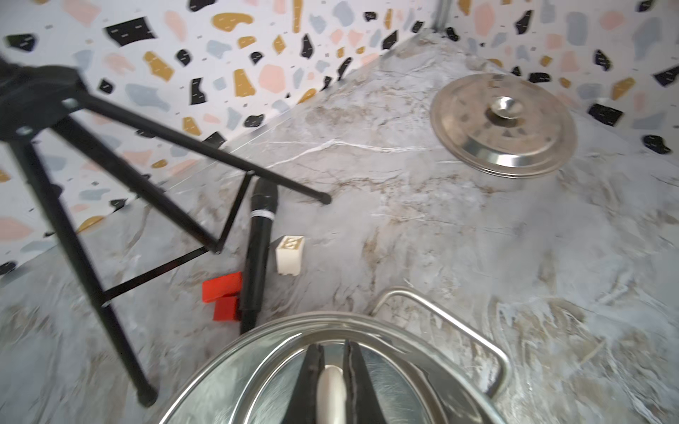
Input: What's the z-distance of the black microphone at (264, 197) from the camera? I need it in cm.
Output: 37.9 cm
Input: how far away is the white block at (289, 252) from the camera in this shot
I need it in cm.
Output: 34.5 cm
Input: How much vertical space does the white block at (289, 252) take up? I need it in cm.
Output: 3.6 cm
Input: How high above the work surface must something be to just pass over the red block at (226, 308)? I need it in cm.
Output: 2.9 cm
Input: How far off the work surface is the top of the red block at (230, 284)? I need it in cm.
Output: 1.6 cm
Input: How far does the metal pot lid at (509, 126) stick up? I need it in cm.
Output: 3.0 cm
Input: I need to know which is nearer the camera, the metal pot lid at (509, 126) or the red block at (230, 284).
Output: The red block
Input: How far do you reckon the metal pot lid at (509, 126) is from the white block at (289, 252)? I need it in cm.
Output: 45.9 cm
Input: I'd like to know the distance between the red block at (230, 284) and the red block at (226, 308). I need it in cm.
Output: 3.6 cm
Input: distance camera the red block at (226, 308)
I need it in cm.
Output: 32.1 cm
